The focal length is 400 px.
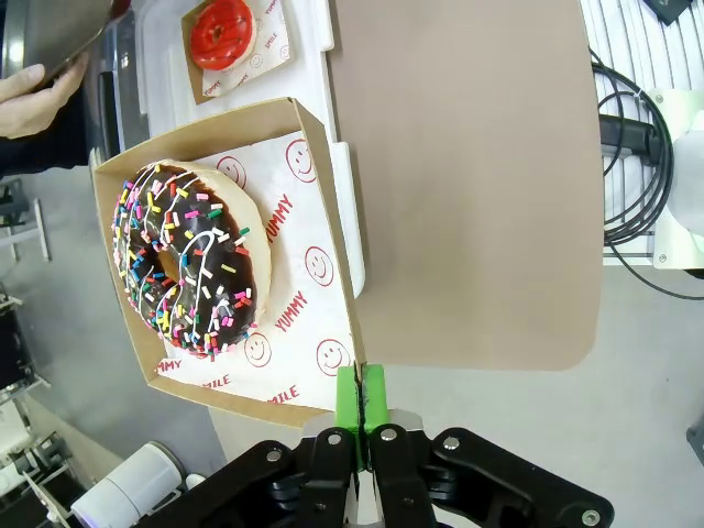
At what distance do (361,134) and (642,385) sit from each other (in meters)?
1.225

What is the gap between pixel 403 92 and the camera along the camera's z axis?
0.372 m

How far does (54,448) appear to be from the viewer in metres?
4.069

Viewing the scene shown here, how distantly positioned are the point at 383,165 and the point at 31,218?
3314mm

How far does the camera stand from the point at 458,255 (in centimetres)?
40.1

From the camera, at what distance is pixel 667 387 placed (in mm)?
968

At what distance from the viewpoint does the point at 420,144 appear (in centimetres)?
38.2

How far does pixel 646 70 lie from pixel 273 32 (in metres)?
0.471

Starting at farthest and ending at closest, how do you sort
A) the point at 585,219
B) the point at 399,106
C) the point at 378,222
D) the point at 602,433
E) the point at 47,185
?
the point at 47,185
the point at 602,433
the point at 378,222
the point at 399,106
the point at 585,219

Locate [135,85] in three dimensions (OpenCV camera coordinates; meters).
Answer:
(-0.309, -0.264, 0.471)

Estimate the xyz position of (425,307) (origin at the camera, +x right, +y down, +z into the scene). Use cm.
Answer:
(8.2, 4.2, 43.2)

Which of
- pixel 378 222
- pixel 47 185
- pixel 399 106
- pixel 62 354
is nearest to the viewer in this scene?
pixel 399 106

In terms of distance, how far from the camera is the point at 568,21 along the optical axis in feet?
0.939

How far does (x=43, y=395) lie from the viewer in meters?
3.590

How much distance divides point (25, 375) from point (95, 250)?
10.729 ft

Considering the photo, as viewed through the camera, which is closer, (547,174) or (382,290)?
(547,174)

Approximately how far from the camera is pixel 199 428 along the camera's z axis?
2.229m

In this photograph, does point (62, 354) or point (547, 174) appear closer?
point (547, 174)

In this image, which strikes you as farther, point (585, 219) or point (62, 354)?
point (62, 354)

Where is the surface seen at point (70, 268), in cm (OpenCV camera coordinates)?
(-198.0, -0.2, 233.3)

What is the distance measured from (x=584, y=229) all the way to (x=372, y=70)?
26.7cm

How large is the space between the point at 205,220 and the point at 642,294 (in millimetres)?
1203

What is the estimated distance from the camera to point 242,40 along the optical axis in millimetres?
386
